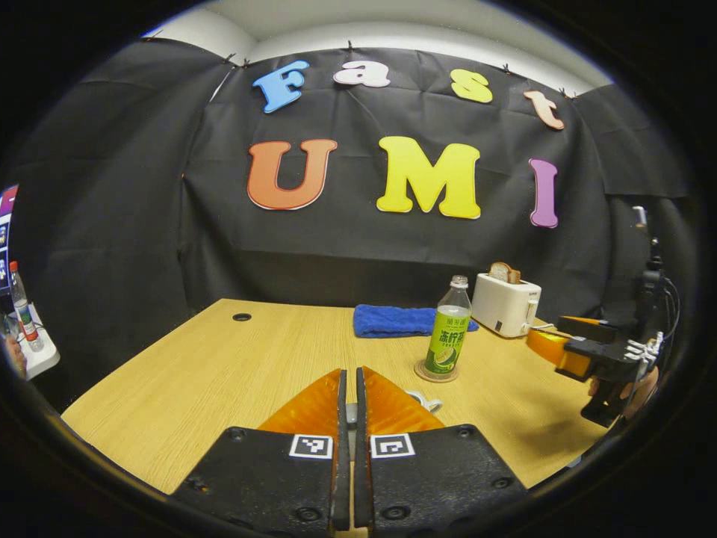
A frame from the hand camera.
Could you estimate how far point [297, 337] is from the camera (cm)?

about 50.7 centimetres

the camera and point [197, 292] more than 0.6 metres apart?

yes

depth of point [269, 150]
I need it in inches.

about 27.1 inches

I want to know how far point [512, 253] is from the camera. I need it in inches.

about 26.8 inches

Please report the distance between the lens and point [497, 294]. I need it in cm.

about 55.5 centimetres

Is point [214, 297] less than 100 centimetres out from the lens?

yes

